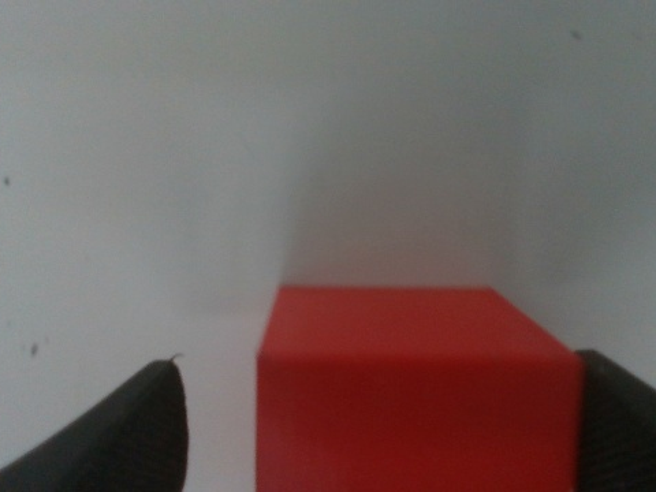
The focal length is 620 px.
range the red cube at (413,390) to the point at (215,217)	7 cm.
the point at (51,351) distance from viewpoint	15 cm.
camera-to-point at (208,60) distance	15 cm.
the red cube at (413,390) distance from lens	10 cm.
